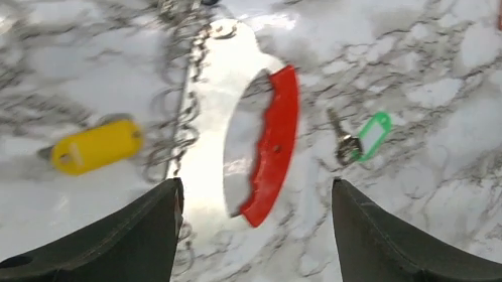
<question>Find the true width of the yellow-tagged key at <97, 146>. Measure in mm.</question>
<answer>23 mm</answer>
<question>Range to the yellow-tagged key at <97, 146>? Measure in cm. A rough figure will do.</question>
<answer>22 cm</answer>
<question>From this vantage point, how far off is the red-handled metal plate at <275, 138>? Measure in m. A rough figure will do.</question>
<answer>0.28 m</answer>
